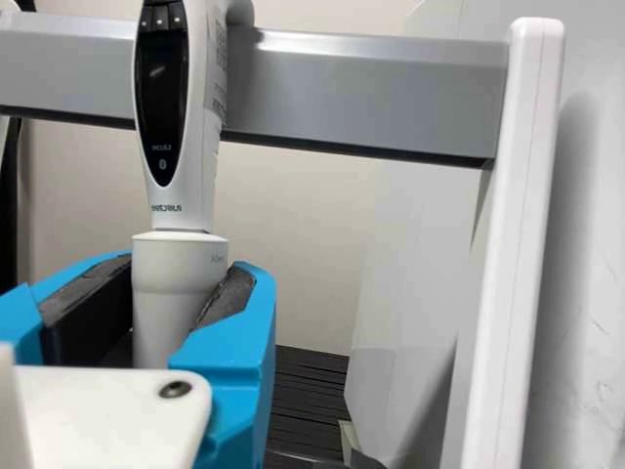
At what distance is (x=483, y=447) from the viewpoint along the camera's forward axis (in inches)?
6.17

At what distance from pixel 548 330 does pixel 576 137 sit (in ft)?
0.285

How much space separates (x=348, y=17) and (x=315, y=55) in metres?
0.698

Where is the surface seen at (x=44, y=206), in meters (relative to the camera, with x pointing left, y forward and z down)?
(0.582, 0.939, -0.063)

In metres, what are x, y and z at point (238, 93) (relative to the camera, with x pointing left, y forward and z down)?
(0.033, 0.192, -0.064)

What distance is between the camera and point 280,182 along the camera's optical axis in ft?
2.797

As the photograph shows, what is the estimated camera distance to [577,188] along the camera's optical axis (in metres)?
0.186

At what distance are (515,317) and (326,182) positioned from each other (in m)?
0.692

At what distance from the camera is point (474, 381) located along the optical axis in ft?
0.531

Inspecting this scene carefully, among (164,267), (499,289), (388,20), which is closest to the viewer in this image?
(164,267)

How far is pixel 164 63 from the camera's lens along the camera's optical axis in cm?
11.5

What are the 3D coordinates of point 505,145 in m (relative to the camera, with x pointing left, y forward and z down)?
(-0.077, 0.171, -0.036)

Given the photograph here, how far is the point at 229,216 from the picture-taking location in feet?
2.895

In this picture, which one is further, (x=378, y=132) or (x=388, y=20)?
(x=388, y=20)

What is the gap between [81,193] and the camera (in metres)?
0.919

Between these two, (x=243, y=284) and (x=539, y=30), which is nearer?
(x=243, y=284)

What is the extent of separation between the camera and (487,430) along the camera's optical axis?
0.517 feet

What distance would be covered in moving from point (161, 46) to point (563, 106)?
0.181 m

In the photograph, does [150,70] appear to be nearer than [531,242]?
Yes

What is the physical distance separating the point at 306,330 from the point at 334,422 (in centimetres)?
34.2

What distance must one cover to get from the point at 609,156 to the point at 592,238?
0.033m

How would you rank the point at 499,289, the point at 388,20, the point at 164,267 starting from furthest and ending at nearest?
the point at 388,20 > the point at 499,289 > the point at 164,267

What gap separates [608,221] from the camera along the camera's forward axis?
168 millimetres
